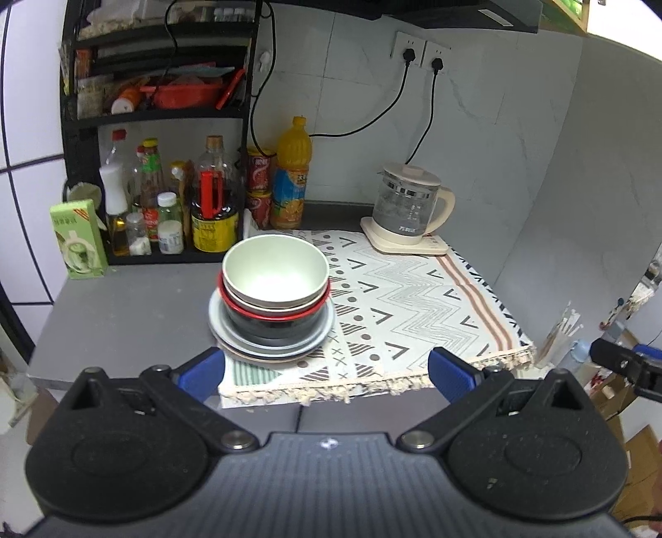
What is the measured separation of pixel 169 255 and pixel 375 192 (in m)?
0.58

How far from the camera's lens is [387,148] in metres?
0.78

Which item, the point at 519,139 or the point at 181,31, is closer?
the point at 181,31

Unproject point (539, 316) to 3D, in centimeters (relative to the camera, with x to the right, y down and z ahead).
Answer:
(87.8, 16.8, 105.2)

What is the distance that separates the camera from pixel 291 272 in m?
0.49

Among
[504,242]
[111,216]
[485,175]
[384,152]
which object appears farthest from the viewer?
[504,242]

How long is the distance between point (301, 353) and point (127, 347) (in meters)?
0.28

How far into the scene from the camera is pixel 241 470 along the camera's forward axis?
0.159 ft

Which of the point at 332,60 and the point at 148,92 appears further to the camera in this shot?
the point at 332,60

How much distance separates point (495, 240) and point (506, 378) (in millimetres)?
1237

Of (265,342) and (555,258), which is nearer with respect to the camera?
(265,342)

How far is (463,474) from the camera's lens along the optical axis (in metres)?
0.05

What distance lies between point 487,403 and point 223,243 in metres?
0.59

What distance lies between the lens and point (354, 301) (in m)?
0.59

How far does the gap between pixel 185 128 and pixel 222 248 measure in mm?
306

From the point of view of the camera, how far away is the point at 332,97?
656 millimetres

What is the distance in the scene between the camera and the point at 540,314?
1.04 m

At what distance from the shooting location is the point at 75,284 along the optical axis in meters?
0.48

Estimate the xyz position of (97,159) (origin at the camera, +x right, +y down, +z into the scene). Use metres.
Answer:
(-0.562, -0.284, 0.552)

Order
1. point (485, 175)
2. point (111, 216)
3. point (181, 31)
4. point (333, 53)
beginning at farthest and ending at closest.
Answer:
point (485, 175), point (333, 53), point (111, 216), point (181, 31)

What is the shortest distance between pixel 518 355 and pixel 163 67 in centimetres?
97.4

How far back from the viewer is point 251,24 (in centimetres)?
40.4

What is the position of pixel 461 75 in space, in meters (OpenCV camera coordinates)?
(0.377, -0.565, 0.671)
